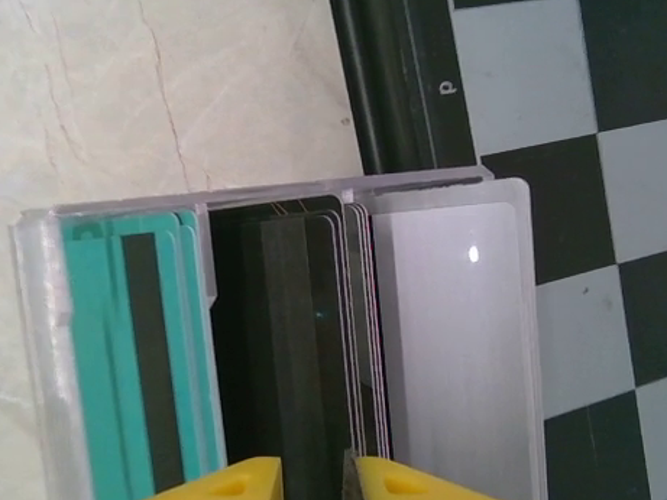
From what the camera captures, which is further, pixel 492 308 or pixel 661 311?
pixel 661 311

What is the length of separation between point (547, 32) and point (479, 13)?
2.2 cm

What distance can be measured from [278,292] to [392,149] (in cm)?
6.6

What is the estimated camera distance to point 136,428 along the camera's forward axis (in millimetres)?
136

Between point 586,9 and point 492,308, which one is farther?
point 586,9

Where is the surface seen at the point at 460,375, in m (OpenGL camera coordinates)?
(0.030, -0.029, -0.133)

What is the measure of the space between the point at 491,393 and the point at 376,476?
2.36 inches

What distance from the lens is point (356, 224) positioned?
0.413ft

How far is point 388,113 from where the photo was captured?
17.0 cm

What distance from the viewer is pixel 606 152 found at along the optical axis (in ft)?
0.564

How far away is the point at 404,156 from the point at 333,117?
0.034 metres

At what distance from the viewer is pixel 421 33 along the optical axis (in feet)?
0.505

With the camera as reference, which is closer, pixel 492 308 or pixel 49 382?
pixel 492 308

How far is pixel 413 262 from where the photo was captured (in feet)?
0.439

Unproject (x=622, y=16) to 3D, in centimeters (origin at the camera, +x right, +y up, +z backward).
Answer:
(8.5, 6.9, -17.3)

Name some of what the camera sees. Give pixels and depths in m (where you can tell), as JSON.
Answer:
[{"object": "cards", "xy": [135, 361], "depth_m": 0.134}, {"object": "clear tray", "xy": [38, 361]}]

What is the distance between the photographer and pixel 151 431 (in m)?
0.135

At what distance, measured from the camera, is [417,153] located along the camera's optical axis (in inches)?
6.22
